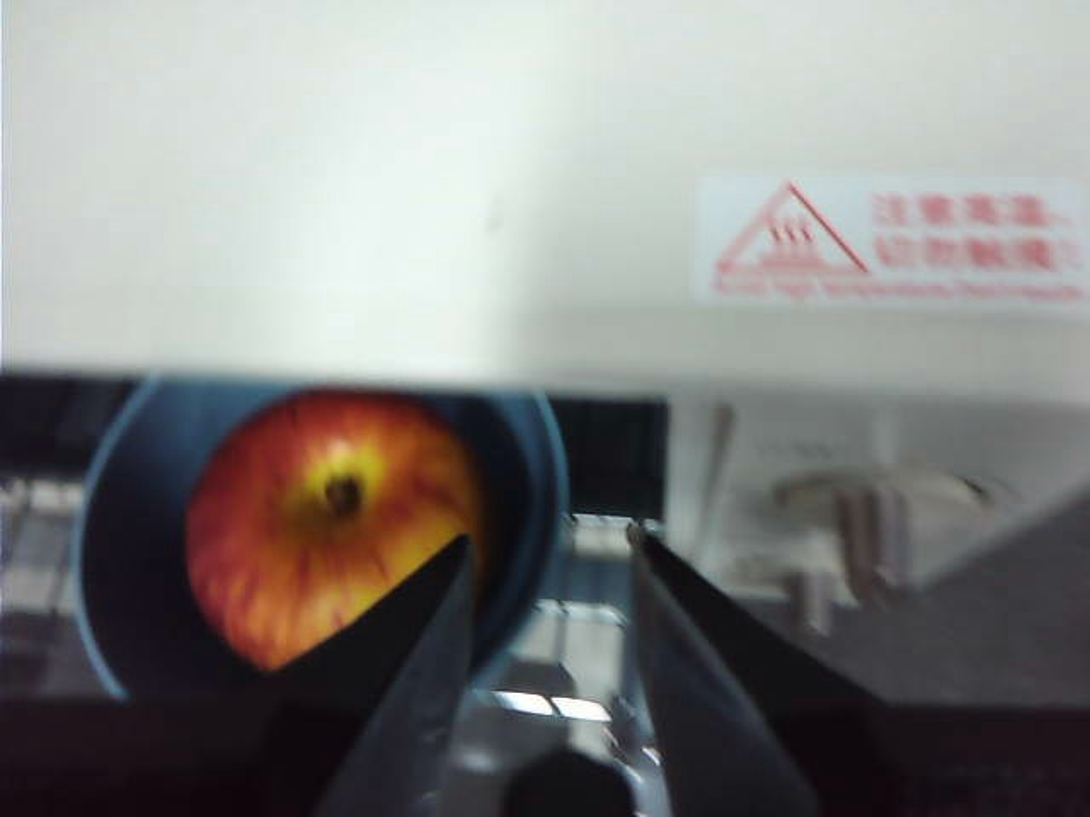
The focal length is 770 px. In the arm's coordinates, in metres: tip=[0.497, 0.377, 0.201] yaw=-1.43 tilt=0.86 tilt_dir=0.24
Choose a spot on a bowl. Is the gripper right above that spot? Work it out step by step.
Bowl: at (128, 545)
Going straight down, the gripper lands at: (603, 675)
Offset right in the image ≈ -0.114 m
Offset up in the image ≈ 0.019 m
Image right, in the arm's axes = (cos(yaw), sin(yaw)) = (cos(-1.43), sin(-1.43)) = (0.140, -0.990)
Image up, in the arm's axes = (-sin(yaw), cos(yaw)) = (0.990, 0.140)
Move = offset right × image right + offset up × image up = -0.114 × (0.140, -0.990) + 0.019 × (0.990, 0.140) = (0.003, 0.116) m
New position = tip + move = (0.497, 0.377) + (0.003, 0.116) = (0.500, 0.493) m
Distance to move = √(0.003² + 0.116²) = 0.116 m
Lined up (within 0.02 m)? 0.116 ≥ 0.02, so no
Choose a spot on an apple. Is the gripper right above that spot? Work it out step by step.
Apple: at (326, 519)
Going straight down, the gripper lands at: (603, 675)
Offset right in the image ≈ -0.056 m
Offset up in the image ≈ 0.018 m
Image right, in the arm's axes = (cos(yaw), sin(yaw)) = (cos(-1.43), sin(-1.43)) = (0.140, -0.990)
Image up, in the arm's axes = (-sin(yaw), cos(yaw)) = (0.990, 0.140)
Move = offset right × image right + offset up × image up = -0.056 × (0.140, -0.990) + 0.018 × (0.990, 0.140) = (0.010, 0.058) m
New position = tip + move = (0.497, 0.377) + (0.010, 0.058) = (0.507, 0.435) m
Distance to move = √(0.010² + 0.058²) = 0.059 m
Lined up (within 0.02 m)? 0.059 ≥ 0.02, so no
